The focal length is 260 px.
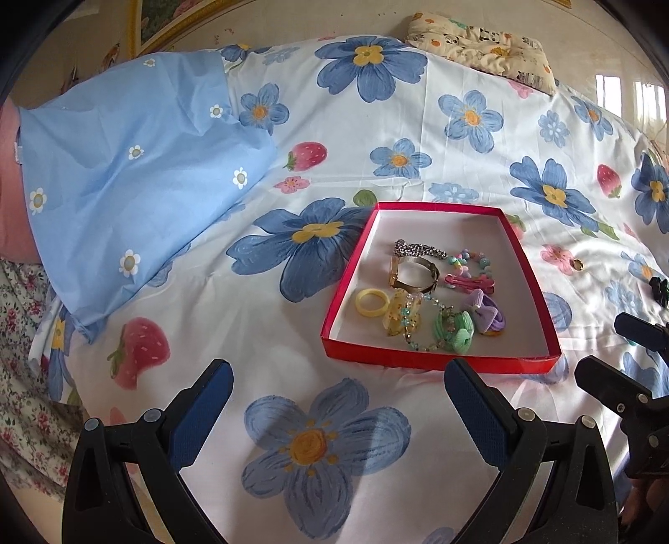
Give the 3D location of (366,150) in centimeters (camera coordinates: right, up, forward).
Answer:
(6.9, 34.1, 58.1)

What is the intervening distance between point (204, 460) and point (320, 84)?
765mm

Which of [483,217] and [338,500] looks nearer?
[338,500]

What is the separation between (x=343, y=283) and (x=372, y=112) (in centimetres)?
50.7

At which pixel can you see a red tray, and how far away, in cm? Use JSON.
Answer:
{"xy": [540, 293], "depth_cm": 20.6}

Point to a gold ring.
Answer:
(578,265)

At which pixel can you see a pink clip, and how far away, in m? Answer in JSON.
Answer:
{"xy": [471, 283], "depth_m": 0.261}

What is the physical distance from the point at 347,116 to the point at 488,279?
21.12 inches

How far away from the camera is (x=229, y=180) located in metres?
0.505

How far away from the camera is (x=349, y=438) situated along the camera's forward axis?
0.162 metres

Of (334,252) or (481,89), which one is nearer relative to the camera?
(334,252)

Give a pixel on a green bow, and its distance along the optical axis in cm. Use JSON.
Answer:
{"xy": [456, 333], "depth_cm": 20.8}

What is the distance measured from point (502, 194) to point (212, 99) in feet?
2.746

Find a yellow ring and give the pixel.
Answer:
(370, 302)

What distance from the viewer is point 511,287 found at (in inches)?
10.00

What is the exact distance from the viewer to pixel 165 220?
390 mm

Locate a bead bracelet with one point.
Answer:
(471, 258)

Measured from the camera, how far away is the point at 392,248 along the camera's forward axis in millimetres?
350

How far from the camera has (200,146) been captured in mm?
498

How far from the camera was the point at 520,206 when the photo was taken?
0.443 meters

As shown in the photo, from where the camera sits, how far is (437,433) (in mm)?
150

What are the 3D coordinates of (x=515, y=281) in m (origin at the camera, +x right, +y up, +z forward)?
(0.213, 0.006, 0.258)

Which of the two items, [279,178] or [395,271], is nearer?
[395,271]
